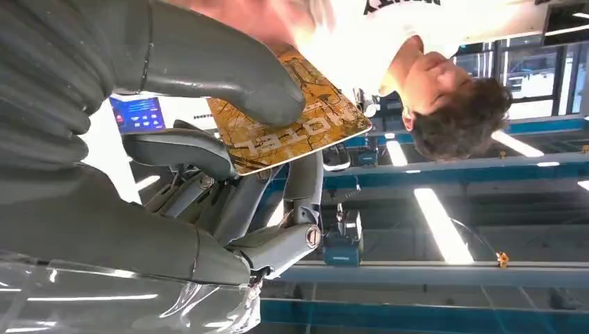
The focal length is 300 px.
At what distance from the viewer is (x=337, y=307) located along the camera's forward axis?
213.5 centimetres

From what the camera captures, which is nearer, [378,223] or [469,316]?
[469,316]

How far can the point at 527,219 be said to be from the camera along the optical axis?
9.637 feet

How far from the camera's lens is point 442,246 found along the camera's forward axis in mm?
2460

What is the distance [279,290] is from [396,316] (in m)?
1.167

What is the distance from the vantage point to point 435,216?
116.87 inches

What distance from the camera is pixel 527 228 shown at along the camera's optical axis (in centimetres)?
284.8

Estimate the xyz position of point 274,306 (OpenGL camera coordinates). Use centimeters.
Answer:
(-15.7, -105.3, -229.8)

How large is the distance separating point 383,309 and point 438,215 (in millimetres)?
1357

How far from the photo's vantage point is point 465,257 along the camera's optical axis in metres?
2.256

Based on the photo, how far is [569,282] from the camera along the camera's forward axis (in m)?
1.839

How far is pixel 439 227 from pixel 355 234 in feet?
3.356

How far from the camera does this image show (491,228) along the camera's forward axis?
117.91 inches

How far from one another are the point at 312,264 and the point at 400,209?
63.99 inches

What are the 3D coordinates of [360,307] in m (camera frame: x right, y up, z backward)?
(0.452, -0.963, -2.079)
